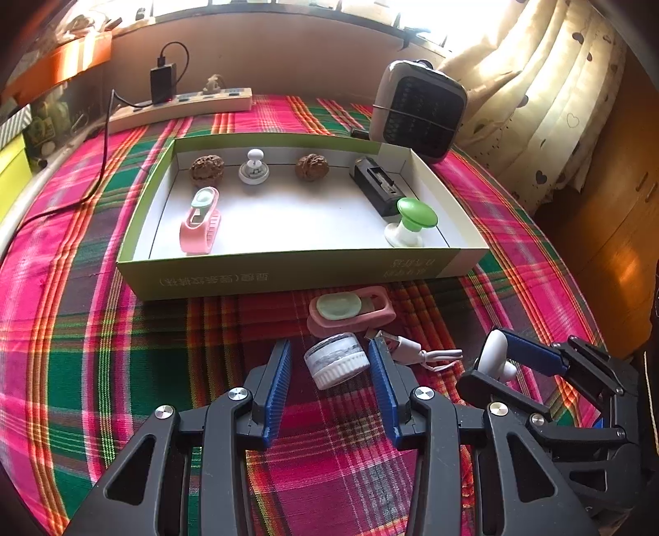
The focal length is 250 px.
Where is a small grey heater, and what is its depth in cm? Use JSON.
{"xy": [416, 109], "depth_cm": 24.2}
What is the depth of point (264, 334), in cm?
12.9
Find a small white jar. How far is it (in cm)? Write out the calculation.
Pixel: (336, 360)
Edges: (309, 372), (362, 346)
Apparent size = sqrt((362 - 309)^2 + (372 - 346)^2) = 59 px
Real size: about 2.6 cm
Depth = focal length * real size / apparent size = 250 * 2.6 / 59 = 11.0 cm
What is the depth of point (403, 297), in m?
0.16
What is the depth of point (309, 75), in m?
0.42
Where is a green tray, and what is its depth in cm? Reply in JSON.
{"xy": [288, 272], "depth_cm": 12.9}
